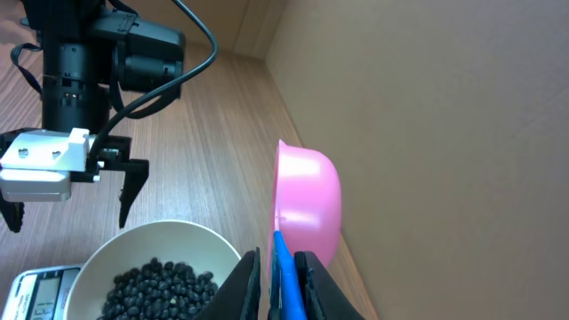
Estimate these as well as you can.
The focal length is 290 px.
If you cut the picture in two and binned the half with the part of the bowl near (172, 240), which half, right or left, did you bin?
=> left
Does a rightward nudge carry the bowl near (172, 240) toward the centre or away from the centre of the image?
=> toward the centre
Cropping away the half of the image with the display near (46, 297), which half would be kept, right or left?
=> right
